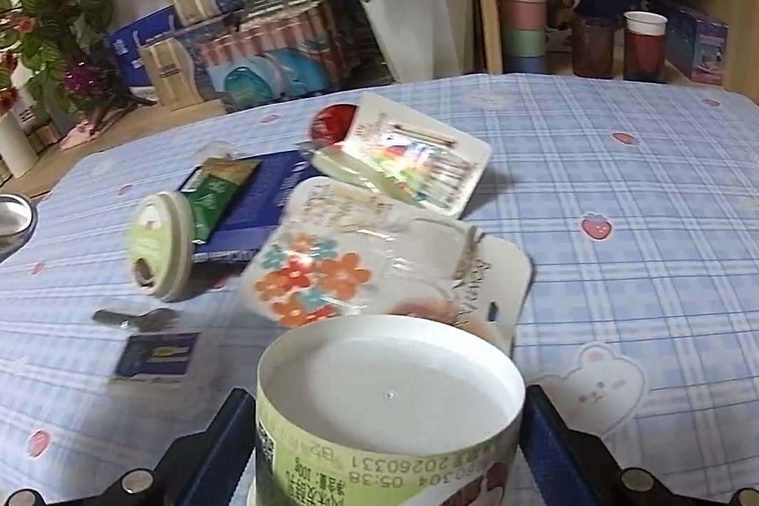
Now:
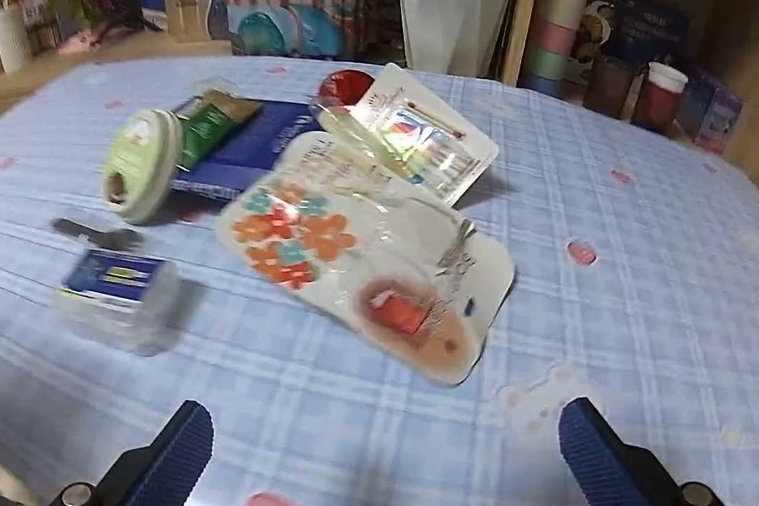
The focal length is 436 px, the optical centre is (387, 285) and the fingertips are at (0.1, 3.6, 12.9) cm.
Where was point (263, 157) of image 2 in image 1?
[269, 213]
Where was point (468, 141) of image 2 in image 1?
[460, 147]
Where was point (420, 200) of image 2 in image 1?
[424, 219]
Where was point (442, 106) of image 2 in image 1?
[425, 120]
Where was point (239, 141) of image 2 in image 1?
[244, 203]
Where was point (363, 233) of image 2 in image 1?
[375, 265]
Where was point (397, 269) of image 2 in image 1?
[414, 292]
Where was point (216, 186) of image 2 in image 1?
[233, 251]
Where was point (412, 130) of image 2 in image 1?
[404, 151]
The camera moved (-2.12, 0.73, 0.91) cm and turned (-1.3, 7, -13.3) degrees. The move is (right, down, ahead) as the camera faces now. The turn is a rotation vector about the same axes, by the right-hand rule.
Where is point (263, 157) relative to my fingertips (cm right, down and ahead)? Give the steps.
In image 1: (269, 213)
Lens distortion: too large to triangulate
Estimated depth ≈ 28.5 cm
Right of the camera ≈ -8.7 cm
Down from the camera ≈ -8.9 cm
From the fingertips = (right, down, depth) - fingertips = (-8.7, -8.9, 28.5) - (0.1, 3.6, 12.9) = (-8.8, -12.5, 15.6) cm
If I closed now, would that point be between the fingertips? no
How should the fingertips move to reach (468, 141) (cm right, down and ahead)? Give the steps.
In image 1: (460, 147)
Lens distortion: small
Without the rotation = (460, 147) rotated by (1.3, -7, 13.3) degrees = (437, 153)
Shift in x = 437 - 468 = -31 px
Pixels from centre = 437 - 387 = 50 px
Depth = (focal length · move right - pixels from centre · move ahead) / shift = (436 · (-2.12) - 50 · 0.91) / (-31) = (-924.32 - 45.5) / (-31) = -969.82 / (-31) = 31.3 cm
Right of the camera ≈ 6.1 cm
Down from the camera ≈ -10.9 cm
From the fingertips = (right, down, depth) - fingertips = (6.1, -10.9, 31.3) - (0.1, 3.6, 12.9) = (6.0, -14.5, 18.4) cm
If I closed now, would that point be between the fingertips? no
